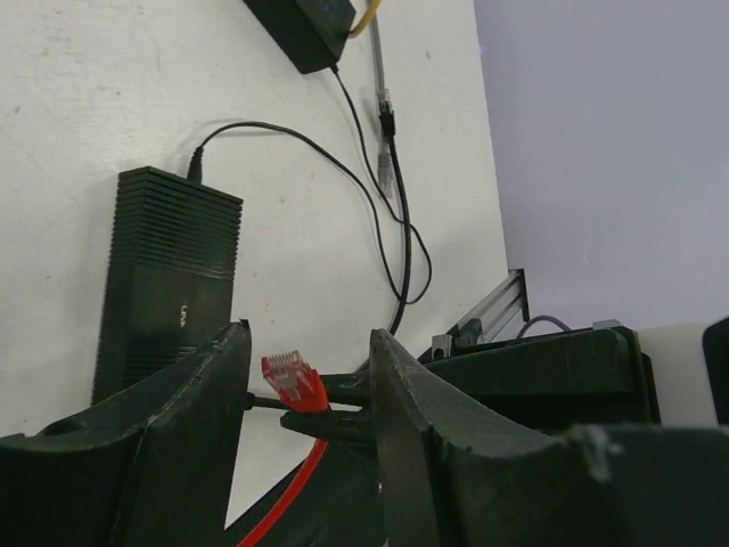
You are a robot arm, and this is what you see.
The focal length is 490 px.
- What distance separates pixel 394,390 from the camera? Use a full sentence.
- From the lens, pixel 394,390 is about 9.6 centimeters away.
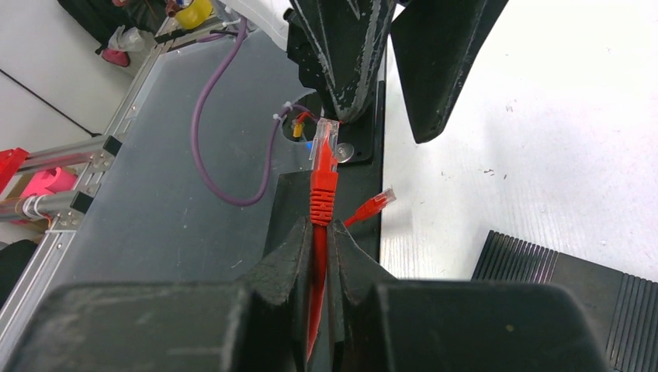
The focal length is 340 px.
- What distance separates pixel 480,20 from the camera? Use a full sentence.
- From the lens, pixel 480,20 is about 13.5 centimeters away.
